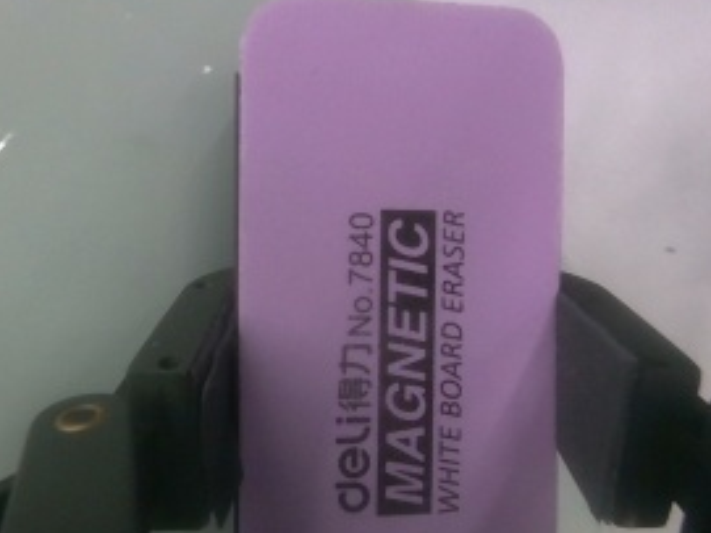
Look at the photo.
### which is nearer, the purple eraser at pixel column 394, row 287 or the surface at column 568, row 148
The purple eraser at pixel column 394, row 287.

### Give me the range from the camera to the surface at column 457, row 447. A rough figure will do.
8 centimeters.

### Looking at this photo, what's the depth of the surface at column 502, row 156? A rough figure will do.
8 centimeters.

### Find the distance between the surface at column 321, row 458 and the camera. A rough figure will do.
8 centimeters.

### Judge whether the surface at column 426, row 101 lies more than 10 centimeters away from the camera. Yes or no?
No.

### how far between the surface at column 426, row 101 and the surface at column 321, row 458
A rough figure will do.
5 centimeters.

